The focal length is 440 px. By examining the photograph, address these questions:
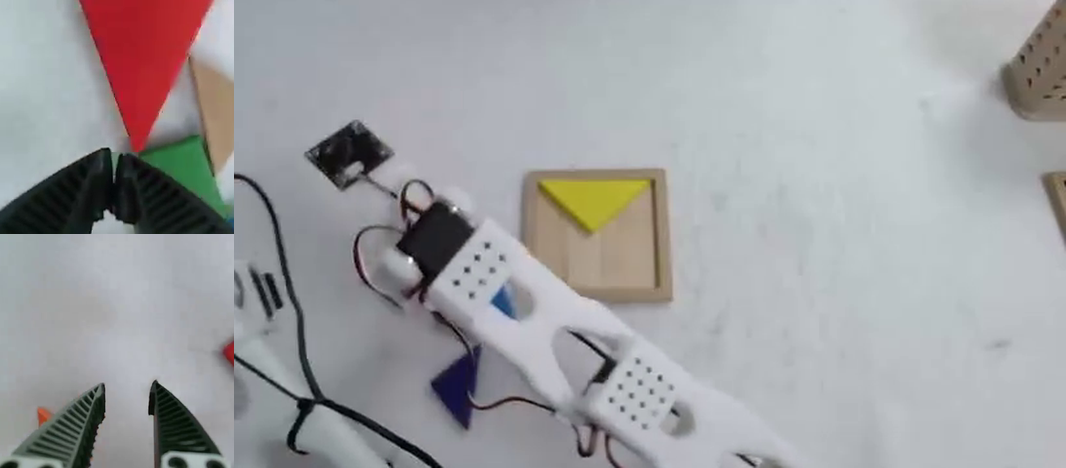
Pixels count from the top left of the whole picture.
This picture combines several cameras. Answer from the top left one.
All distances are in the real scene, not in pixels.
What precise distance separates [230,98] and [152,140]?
0.035m

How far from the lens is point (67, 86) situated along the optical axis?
17.7 cm

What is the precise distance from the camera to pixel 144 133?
173mm

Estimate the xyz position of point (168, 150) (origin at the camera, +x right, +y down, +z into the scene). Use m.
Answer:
(0.020, 0.013, 0.170)

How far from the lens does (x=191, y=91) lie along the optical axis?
0.173 meters

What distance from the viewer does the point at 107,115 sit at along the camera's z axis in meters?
0.178

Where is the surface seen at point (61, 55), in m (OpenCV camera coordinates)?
(-0.022, -0.025, 0.175)

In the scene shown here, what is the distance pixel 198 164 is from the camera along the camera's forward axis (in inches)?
6.70

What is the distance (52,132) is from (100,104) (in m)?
0.023

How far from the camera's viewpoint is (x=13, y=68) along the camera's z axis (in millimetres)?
179

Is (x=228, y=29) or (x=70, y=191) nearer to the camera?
(x=70, y=191)

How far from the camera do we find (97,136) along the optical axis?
180mm

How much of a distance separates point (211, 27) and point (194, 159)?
0.051m

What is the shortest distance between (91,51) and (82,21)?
0.041ft

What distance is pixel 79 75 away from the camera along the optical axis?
176 millimetres

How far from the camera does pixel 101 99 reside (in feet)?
0.580

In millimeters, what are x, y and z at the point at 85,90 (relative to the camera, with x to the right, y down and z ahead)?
(-13, -11, 177)
